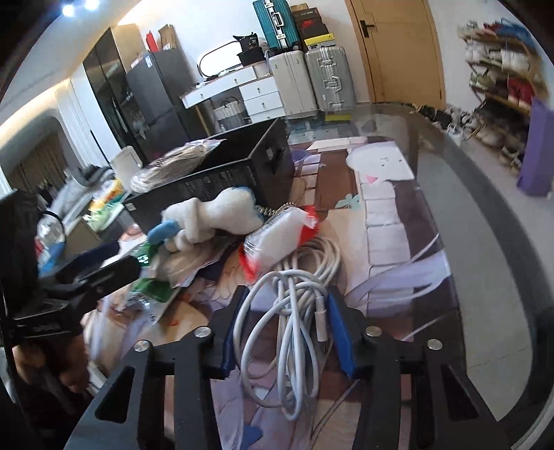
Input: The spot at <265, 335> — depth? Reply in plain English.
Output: The spot at <265, 335> is at a depth of 12.5 centimeters.
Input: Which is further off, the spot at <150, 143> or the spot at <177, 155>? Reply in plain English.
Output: Of the spot at <150, 143> and the spot at <177, 155>, the more remote from the camera is the spot at <150, 143>.
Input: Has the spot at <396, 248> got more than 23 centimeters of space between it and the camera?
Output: no
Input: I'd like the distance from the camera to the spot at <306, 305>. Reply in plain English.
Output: Looking through the camera, the spot at <306, 305> is about 11.0 centimeters away.
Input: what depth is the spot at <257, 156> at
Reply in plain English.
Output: From the lens, the spot at <257, 156> is about 14.8 centimeters away.
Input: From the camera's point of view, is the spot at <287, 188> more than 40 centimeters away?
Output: no
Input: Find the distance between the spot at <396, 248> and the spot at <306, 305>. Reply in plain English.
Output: The actual distance between the spot at <396, 248> and the spot at <306, 305> is close to 8.3 centimeters.
